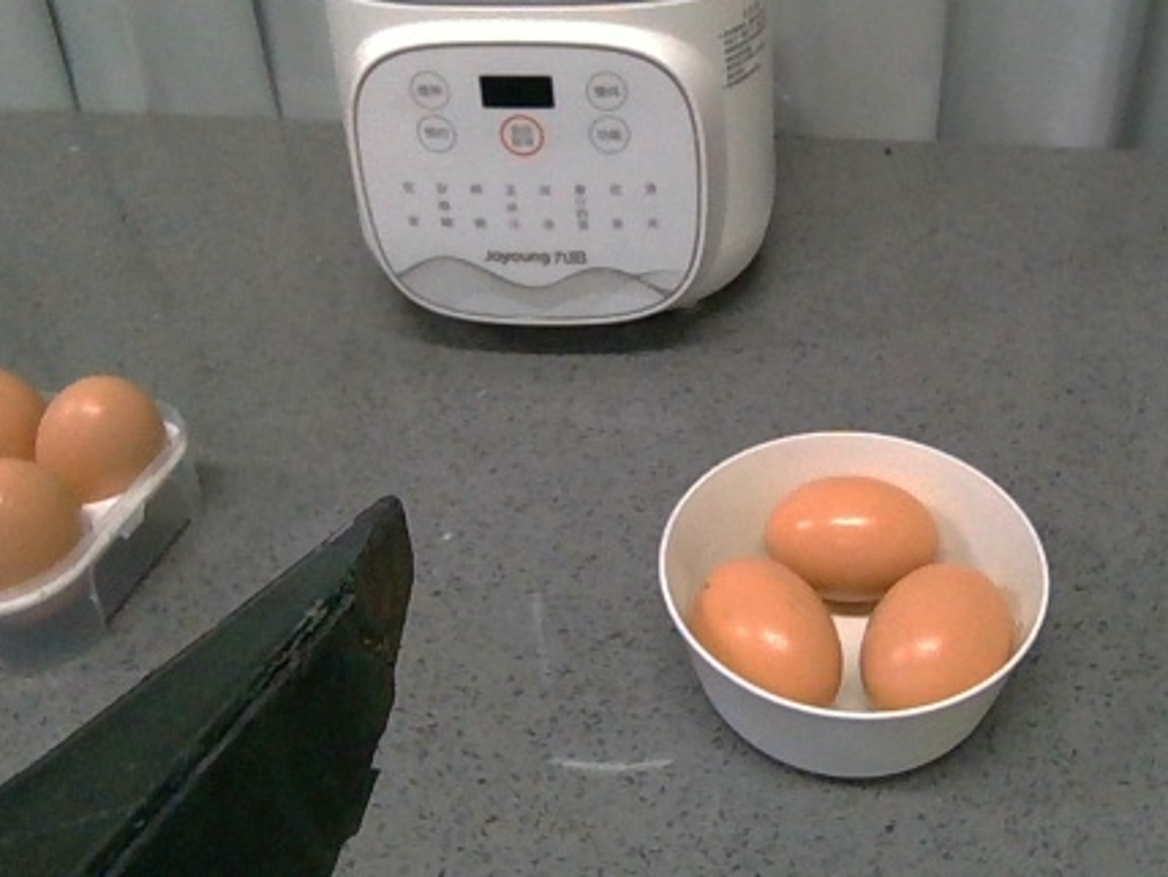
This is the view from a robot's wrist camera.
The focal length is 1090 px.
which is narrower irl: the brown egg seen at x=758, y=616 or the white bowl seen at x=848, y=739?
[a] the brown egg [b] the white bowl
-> [a]
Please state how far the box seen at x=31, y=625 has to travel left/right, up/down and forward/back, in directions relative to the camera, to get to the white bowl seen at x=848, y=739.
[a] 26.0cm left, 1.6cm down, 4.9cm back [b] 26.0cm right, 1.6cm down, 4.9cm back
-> [b]
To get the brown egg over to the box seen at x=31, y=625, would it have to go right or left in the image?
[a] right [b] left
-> [b]
